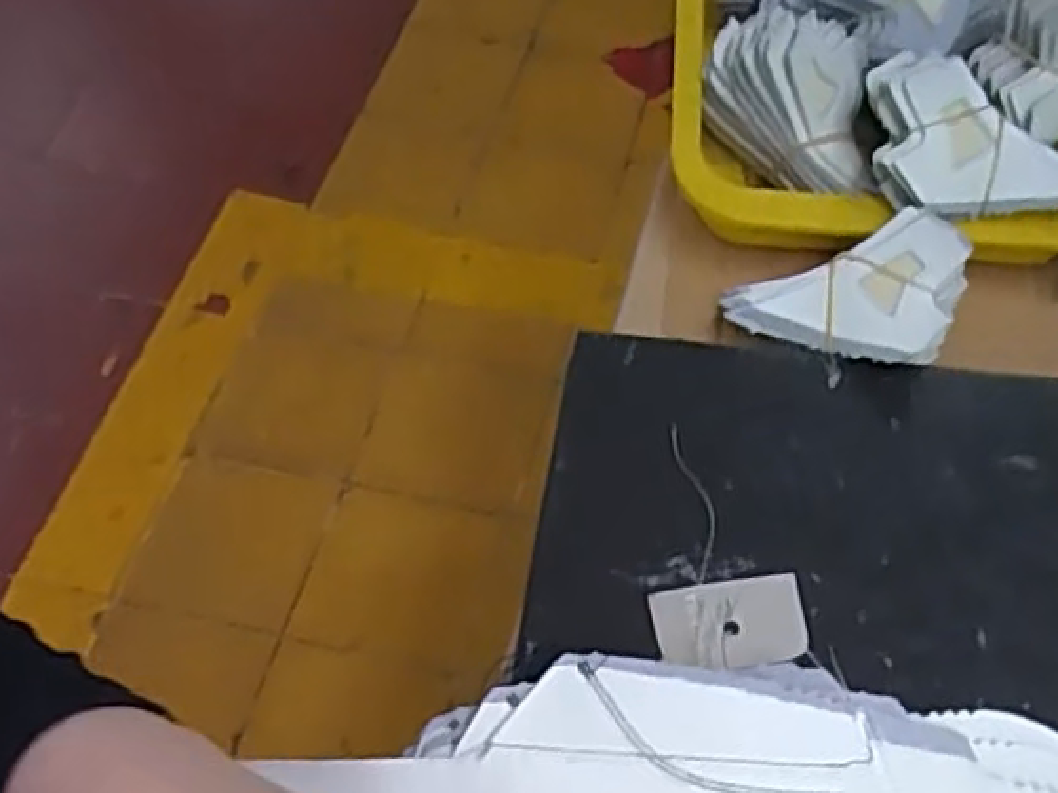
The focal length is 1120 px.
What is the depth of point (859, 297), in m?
0.439
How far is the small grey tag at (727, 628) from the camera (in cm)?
38.9
